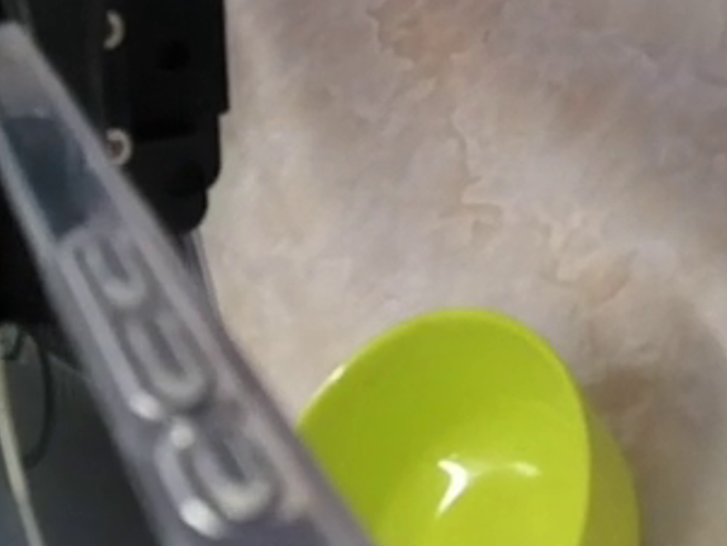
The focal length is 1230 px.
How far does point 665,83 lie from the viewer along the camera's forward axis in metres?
0.376

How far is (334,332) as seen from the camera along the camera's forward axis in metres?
0.439

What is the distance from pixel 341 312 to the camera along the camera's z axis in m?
0.440

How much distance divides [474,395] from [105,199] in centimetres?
24.2

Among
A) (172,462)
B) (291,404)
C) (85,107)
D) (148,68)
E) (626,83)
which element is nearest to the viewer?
(172,462)

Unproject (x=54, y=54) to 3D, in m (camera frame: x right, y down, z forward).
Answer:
(-0.043, -0.030, 0.168)

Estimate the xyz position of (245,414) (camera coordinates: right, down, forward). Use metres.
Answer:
(-0.007, 0.009, 0.075)

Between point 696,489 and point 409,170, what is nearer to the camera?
point 696,489

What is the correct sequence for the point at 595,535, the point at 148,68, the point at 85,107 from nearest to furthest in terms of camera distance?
the point at 85,107
the point at 148,68
the point at 595,535

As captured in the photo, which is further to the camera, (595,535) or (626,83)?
(626,83)

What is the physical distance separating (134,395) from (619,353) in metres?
0.277

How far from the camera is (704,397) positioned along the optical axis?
12.32 inches

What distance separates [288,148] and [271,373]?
110 mm

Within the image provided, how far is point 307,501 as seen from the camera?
2.67 inches

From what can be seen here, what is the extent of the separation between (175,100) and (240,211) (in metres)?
0.297

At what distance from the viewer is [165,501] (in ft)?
0.225

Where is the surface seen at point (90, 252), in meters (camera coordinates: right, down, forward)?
(-0.022, -0.002, 0.096)

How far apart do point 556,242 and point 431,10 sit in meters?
0.151

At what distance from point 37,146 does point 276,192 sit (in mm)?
393

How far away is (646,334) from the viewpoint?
337mm

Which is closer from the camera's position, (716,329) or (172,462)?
(172,462)

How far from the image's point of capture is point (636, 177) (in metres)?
0.367

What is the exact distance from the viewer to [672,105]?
0.369m
